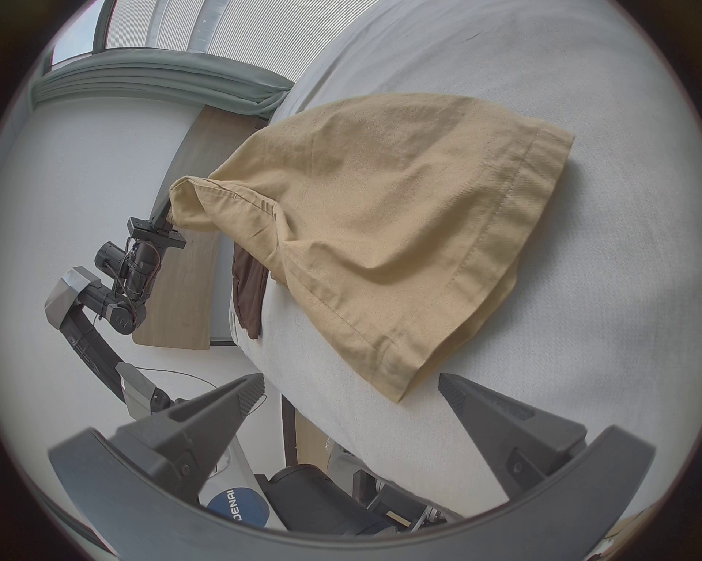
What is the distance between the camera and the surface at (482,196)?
8.0 cm.

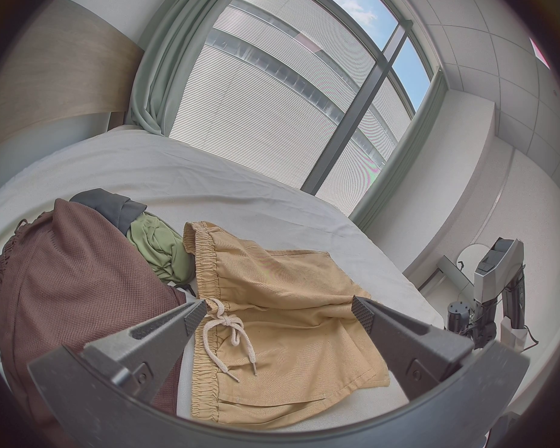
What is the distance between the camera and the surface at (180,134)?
88.7 cm.

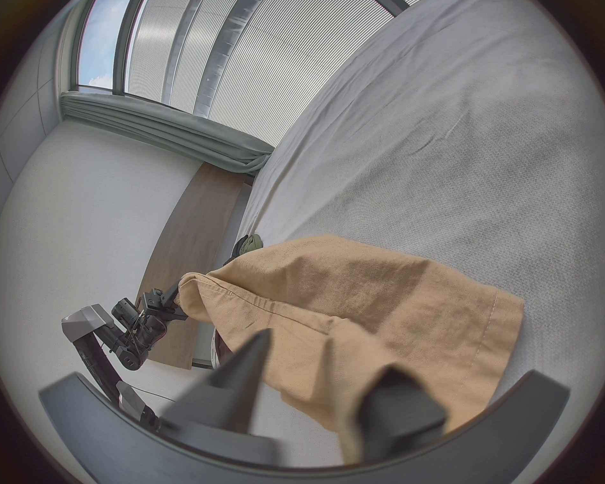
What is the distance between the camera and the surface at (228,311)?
21.3 cm.

